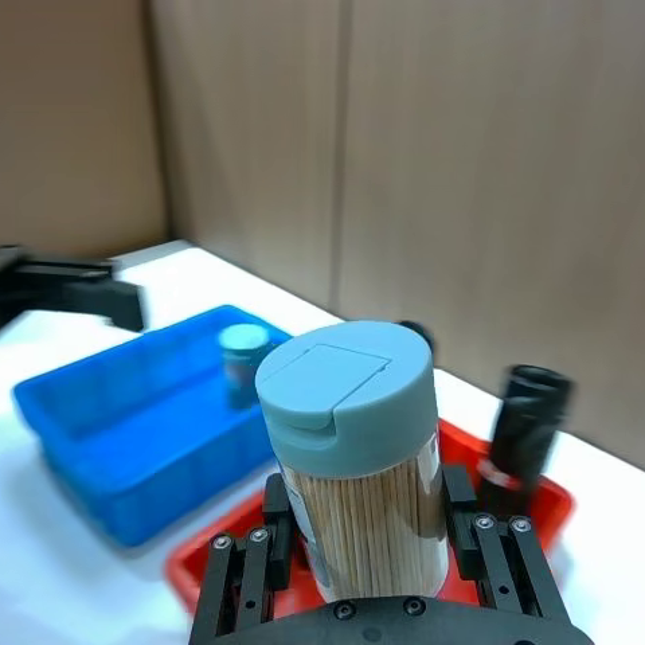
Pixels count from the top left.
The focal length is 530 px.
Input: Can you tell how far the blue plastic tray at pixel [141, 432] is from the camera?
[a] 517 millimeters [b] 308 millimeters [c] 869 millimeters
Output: [a] 517 millimeters
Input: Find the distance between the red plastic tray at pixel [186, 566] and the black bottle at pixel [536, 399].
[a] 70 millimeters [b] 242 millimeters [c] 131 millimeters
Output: [b] 242 millimeters
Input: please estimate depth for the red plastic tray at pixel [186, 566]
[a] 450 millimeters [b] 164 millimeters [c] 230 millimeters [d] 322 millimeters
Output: [d] 322 millimeters
